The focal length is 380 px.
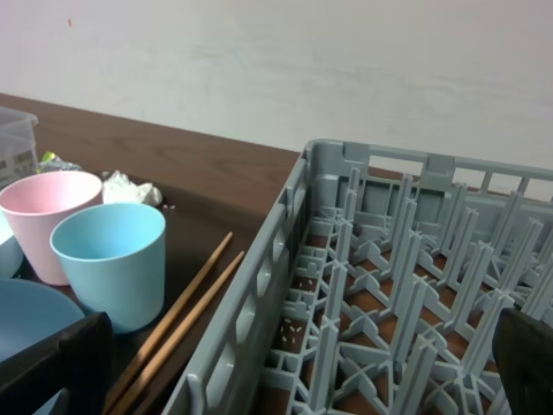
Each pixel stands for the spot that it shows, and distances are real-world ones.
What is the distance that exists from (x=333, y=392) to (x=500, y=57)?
556 mm

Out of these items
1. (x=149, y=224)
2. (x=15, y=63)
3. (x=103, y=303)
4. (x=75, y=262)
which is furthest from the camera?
(x=15, y=63)

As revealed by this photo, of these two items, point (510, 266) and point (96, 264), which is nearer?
point (96, 264)

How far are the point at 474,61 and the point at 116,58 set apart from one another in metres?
0.61

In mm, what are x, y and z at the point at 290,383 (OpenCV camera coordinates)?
(10, 119, 252)

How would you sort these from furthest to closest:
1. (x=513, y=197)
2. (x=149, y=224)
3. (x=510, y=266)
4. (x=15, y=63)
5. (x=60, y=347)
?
(x=15, y=63) > (x=513, y=197) > (x=510, y=266) > (x=149, y=224) > (x=60, y=347)

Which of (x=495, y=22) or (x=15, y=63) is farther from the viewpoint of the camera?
(x=15, y=63)

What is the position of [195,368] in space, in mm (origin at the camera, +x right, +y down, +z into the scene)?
(-35, 71, 168)

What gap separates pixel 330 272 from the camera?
0.37 m

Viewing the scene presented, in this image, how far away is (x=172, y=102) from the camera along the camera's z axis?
71.1 centimetres

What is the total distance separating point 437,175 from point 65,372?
407 mm

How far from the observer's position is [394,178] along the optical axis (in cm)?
43.8

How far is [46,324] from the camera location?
0.894ft

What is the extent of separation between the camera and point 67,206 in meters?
0.35

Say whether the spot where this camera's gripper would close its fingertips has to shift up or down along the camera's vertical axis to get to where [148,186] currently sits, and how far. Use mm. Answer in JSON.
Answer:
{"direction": "up", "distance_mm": 60}

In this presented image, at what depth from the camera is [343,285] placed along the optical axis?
0.32 metres

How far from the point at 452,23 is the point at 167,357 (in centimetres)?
51.6

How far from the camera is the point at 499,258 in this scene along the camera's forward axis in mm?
379

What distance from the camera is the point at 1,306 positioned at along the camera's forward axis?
281mm

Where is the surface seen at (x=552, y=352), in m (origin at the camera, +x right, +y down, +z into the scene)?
(0.057, 0.030, 0.072)

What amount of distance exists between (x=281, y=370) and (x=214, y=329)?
13.1cm

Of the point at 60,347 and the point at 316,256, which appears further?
the point at 316,256

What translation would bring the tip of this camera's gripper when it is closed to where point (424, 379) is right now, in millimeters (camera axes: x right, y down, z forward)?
(77, 63, 109)

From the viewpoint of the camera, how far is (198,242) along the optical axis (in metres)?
0.41

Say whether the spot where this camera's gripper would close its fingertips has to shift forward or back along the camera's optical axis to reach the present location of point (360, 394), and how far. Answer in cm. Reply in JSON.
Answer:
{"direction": "back", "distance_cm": 3.8}

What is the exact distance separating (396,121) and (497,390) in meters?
0.41

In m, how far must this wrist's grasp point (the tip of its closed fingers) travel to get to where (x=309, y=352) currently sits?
0.20
